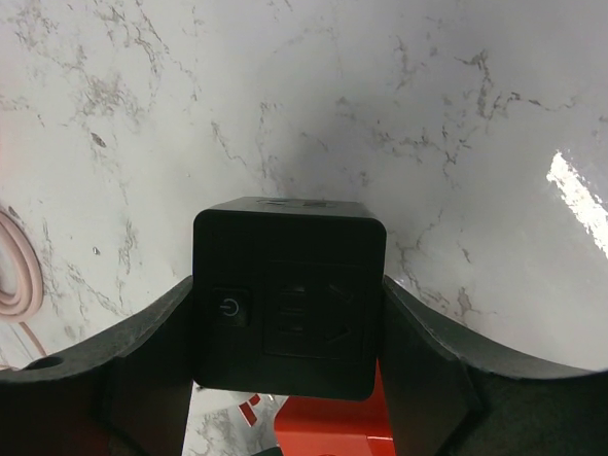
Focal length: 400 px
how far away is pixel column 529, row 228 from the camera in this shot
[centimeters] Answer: 16cm.
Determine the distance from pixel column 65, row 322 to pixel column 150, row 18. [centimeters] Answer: 25cm.
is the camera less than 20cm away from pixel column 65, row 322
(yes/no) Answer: No.
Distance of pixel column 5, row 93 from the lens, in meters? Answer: 0.27m.
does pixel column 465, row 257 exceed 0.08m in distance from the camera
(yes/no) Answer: Yes.
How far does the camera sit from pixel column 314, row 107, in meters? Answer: 0.18m.
